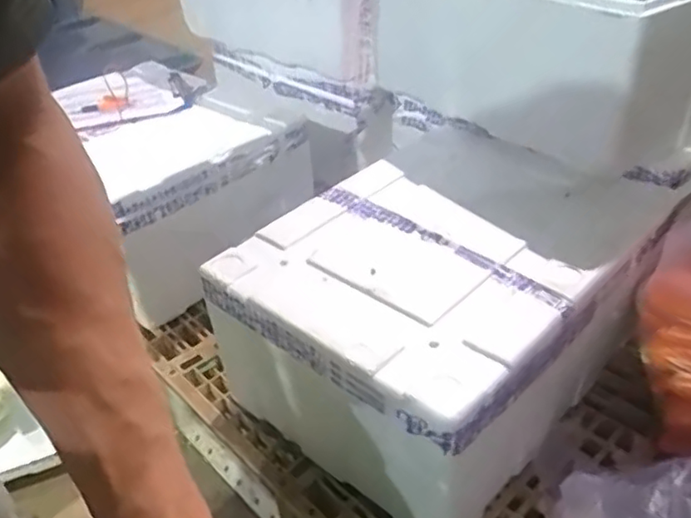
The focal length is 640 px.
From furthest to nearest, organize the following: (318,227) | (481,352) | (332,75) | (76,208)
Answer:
(332,75) > (318,227) > (481,352) > (76,208)

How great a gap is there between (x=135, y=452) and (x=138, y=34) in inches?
86.13

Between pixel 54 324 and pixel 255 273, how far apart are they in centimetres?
51.4

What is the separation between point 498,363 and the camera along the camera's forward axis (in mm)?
667

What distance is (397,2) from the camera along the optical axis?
1.15 metres

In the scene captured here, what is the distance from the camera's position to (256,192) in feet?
3.75

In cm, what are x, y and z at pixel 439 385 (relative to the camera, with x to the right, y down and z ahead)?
(9.6, 13.0, 65.1)

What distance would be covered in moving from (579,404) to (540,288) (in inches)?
10.54

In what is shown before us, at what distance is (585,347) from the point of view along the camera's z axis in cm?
83.2

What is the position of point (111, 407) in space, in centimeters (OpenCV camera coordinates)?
(-12.1, 7.7, 32.0)

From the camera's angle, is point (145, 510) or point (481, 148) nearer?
point (145, 510)

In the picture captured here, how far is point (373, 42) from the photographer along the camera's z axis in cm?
119.9

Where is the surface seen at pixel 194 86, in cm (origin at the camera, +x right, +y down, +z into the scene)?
(-31.6, -35.7, 134.1)

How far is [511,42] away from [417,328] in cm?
50.6

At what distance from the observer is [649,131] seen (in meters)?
0.83

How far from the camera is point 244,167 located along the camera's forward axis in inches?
44.94

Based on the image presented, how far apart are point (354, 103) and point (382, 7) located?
18.9 cm

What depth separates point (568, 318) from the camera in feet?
2.33

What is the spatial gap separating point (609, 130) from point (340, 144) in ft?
1.91

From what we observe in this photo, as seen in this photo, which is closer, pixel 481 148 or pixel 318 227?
pixel 318 227

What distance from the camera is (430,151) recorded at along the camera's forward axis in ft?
3.85

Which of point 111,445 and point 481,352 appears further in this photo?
point 481,352

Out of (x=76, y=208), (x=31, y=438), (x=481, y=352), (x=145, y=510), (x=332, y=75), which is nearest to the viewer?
(x=145, y=510)
